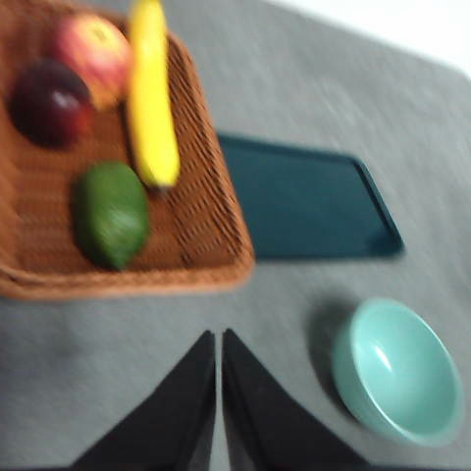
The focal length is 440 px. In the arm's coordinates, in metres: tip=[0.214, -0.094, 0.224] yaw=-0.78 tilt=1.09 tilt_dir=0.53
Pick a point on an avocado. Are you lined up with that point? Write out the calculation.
Avocado: at (111, 215)
Going straight down, the gripper lands: below the picture
Offset right in the picture ≈ -0.017 m
Offset up in the picture ≈ 0.152 m
Picture right, in the arm's axes = (cos(yaw), sin(yaw)) = (cos(-0.78), sin(-0.78)) = (0.711, -0.703)
Picture up, in the arm's axes = (-sin(yaw), cos(yaw)) = (0.703, 0.711)
Move = offset right × picture right + offset up × picture up = -0.017 × (0.711, -0.703) + 0.152 × (0.703, 0.711) = (0.095, 0.120) m
Goal = tip + move = (0.214, -0.094) + (0.095, 0.120) = (0.309, 0.026) m
Length of the move = √(0.095² + 0.120²) = 0.153 m
Lined up (within 0.02 m)? 0.153 ≥ 0.02, so no
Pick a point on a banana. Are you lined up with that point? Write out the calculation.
Banana: at (150, 93)
Going straight down, the gripper lands: below the picture
Offset right in the picture ≈ -0.003 m
Offset up in the picture ≈ 0.298 m
Picture right, in the arm's axes = (cos(yaw), sin(yaw)) = (cos(-0.78), sin(-0.78)) = (0.711, -0.703)
Picture up, in the arm's axes = (-sin(yaw), cos(yaw)) = (0.703, 0.711)
Move = offset right × picture right + offset up × picture up = -0.003 × (0.711, -0.703) + 0.298 × (0.703, 0.711) = (0.207, 0.214) m
Goal = tip + move = (0.214, -0.094) + (0.207, 0.214) = (0.421, 0.120) m
Length of the move = √(0.207² + 0.214²) = 0.298 m
Lined up (within 0.02 m)? 0.298 ≥ 0.02, so no
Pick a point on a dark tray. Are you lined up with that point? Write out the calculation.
Dark tray: at (306, 198)
Going straight down, the gripper lands: below the picture
Offset right in the picture ≈ 0.208 m
Offset up in the picture ≈ 0.306 m
Picture right, in the arm's axes = (cos(yaw), sin(yaw)) = (cos(-0.78), sin(-0.78)) = (0.711, -0.703)
Picture up, in the arm's axes = (-sin(yaw), cos(yaw)) = (0.703, 0.711)
Move = offset right × picture right + offset up × picture up = 0.208 × (0.711, -0.703) + 0.306 × (0.703, 0.711) = (0.363, 0.071) m
Goal = tip + move = (0.214, -0.094) + (0.363, 0.071) = (0.577, -0.023) m
Length of the move = √(0.363² + 0.071²) = 0.370 m
Lined up (within 0.02 m)? 0.370 ≥ 0.02, so no
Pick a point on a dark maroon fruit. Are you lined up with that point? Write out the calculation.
Dark maroon fruit: at (50, 101)
Going straight down, the gripper lands: below the picture
Offset right in the picture ≈ -0.077 m
Offset up in the picture ≈ 0.233 m
Picture right, in the arm's axes = (cos(yaw), sin(yaw)) = (cos(-0.78), sin(-0.78)) = (0.711, -0.703)
Picture up, in the arm's axes = (-sin(yaw), cos(yaw)) = (0.703, 0.711)
Move = offset right × picture right + offset up × picture up = -0.077 × (0.711, -0.703) + 0.233 × (0.703, 0.711) = (0.109, 0.220) m
Goal = tip + move = (0.214, -0.094) + (0.109, 0.220) = (0.323, 0.126) m
Length of the move = √(0.109² + 0.220²) = 0.246 m
Lined up (within 0.02 m)? 0.246 ≥ 0.02, so no
